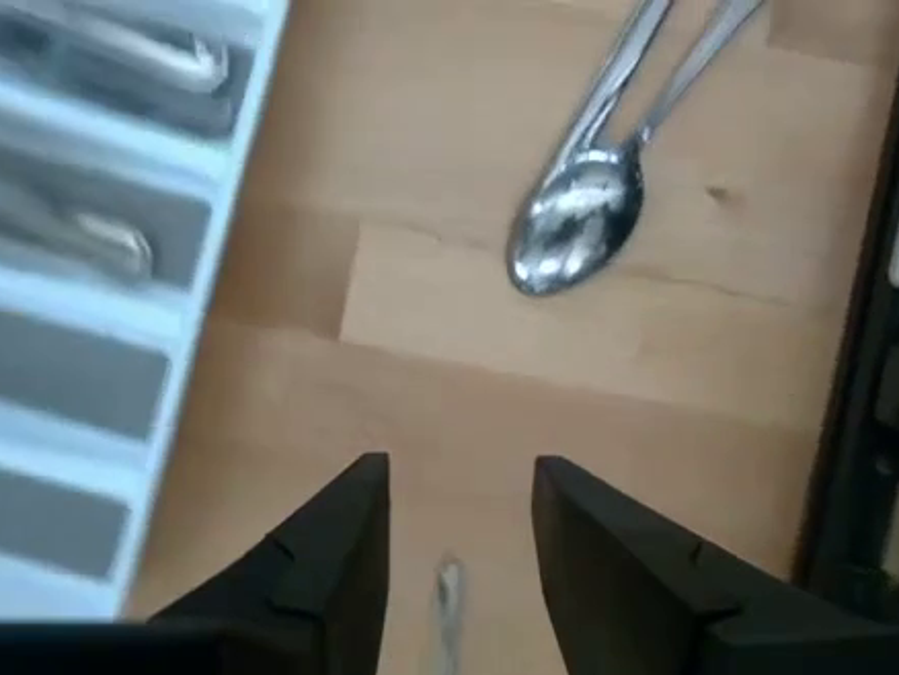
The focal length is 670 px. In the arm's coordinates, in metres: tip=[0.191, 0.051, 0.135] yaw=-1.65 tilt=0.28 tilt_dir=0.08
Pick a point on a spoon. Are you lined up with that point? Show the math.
Spoon: pixel (579, 214)
Where the gripper would land: (452, 386)
Error right in the image ≈ 0.046 m
Error up in the image ≈ 0.065 m
Image right, in the arm's axes = (cos(yaw), sin(yaw)) = (cos(-1.65), sin(-1.65)) = (-0.079, -0.997)
Image up, in the arm's axes = (-sin(yaw), cos(yaw)) = (0.997, -0.079)
Move = error right × image right + error up × image up = 0.046 × (-0.079, -0.997) + 0.065 × (0.997, -0.079) = (0.061, -0.051) m
Goal = tip + move = (0.191, 0.051) + (0.061, -0.051) = (0.252, 0.000) m
Distance to move = √(0.061² + (-0.051)²) = 0.080 m
Lined up (within 0.02 m)? 0.080 ≥ 0.02, so no
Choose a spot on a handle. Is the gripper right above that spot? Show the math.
Handle: pixel (639, 33)
Where the gripper would land: (452, 386)
Error right in the image ≈ 0.070 m
Error up in the image ≈ 0.133 m
Image right, in the arm's axes = (cos(yaw), sin(yaw)) = (cos(-1.65), sin(-1.65)) = (-0.079, -0.997)
Image up, in the arm's axes = (-sin(yaw), cos(yaw)) = (0.997, -0.079)
Move = error right × image right + error up × image up = 0.070 × (-0.079, -0.997) + 0.133 × (0.997, -0.079) = (0.127, -0.080) m
Goal = tip + move = (0.191, 0.051) + (0.127, -0.080) = (0.318, -0.029) m
Distance to move = √(0.127² + (-0.080)²) = 0.150 m
Lined up (within 0.02 m)? 0.150 ≥ 0.02, so no
